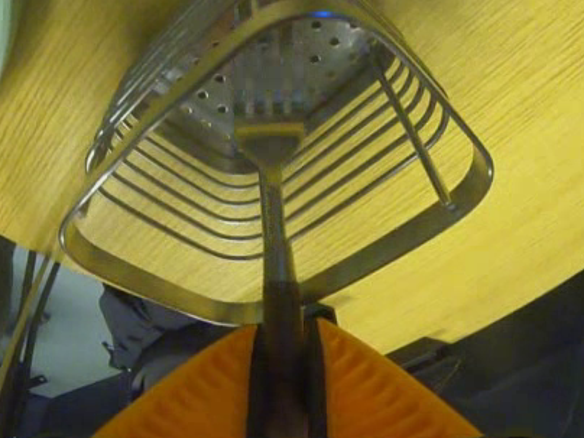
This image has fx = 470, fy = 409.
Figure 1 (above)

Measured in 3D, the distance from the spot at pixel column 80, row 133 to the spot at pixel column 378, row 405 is 18.9 cm.
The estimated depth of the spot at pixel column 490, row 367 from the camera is 59.5 cm.
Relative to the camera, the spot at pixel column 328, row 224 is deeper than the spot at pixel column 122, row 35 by 9.6 cm.
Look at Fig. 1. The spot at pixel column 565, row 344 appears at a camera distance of 56.2 cm.
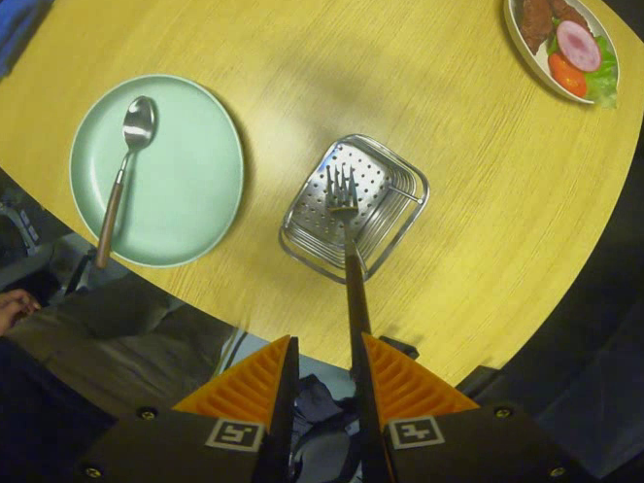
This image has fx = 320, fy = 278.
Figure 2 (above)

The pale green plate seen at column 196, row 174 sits 28.8 cm from the camera.
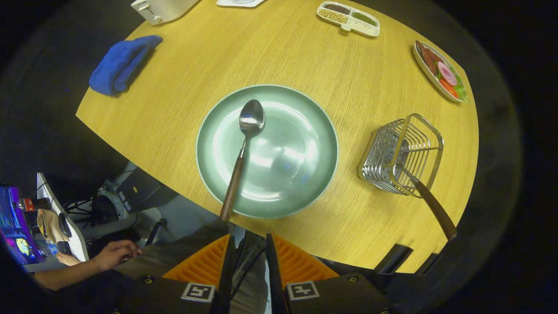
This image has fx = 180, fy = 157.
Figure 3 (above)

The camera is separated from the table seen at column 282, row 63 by 29.9 cm.
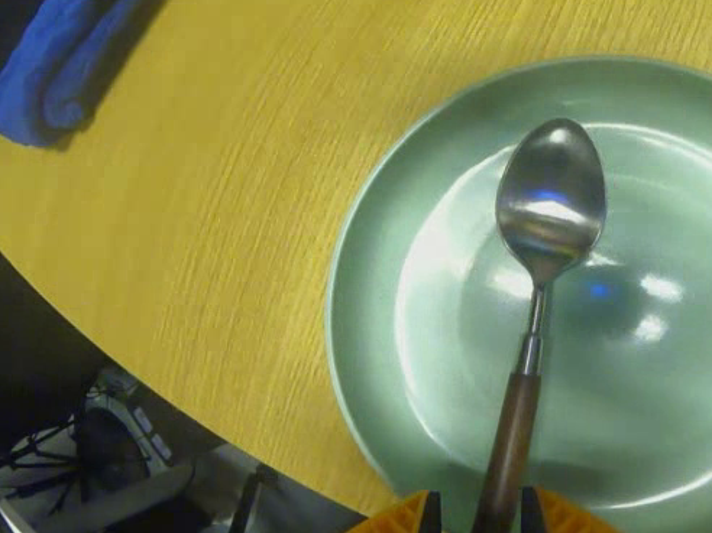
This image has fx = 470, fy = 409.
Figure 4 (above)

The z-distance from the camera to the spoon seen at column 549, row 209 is 15.1 cm.
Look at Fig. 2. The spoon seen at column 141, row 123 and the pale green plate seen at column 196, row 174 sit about 8.8 cm from each other.
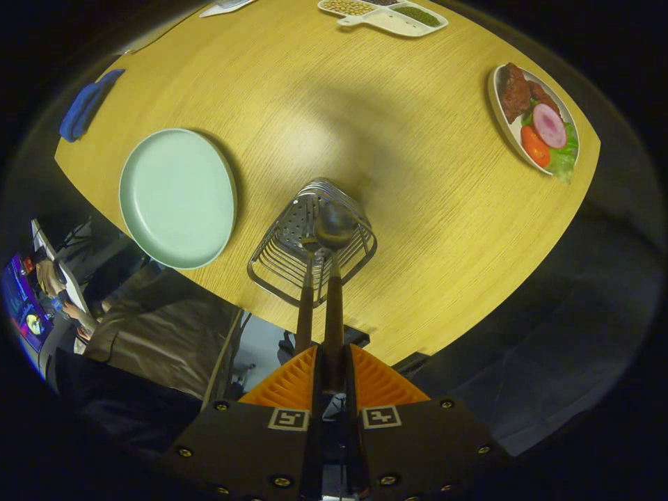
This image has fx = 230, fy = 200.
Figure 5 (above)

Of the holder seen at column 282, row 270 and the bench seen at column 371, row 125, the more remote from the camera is the holder.
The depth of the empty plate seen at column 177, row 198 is 24.5 cm.
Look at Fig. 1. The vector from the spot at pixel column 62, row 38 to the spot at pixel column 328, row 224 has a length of 17.7 cm.
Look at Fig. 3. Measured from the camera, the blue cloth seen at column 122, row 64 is 23.7 cm away.
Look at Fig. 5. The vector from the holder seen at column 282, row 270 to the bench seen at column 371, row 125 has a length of 22.6 cm.
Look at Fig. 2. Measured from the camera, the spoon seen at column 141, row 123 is 26.4 cm away.
